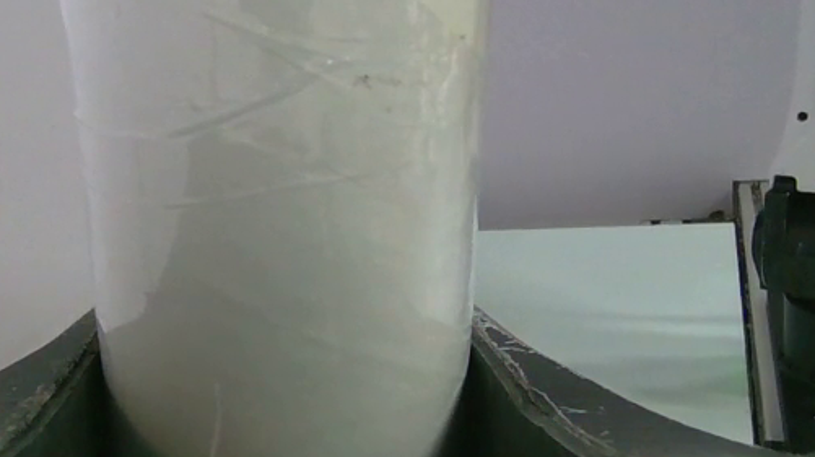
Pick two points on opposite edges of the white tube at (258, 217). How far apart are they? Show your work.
Real size: about 5.2 cm
Edge pixels: (91, 217), (474, 217)
Size in the image = 474 - 91 = 383 px
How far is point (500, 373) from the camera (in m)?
0.10
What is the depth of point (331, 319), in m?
0.09
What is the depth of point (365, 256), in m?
0.09
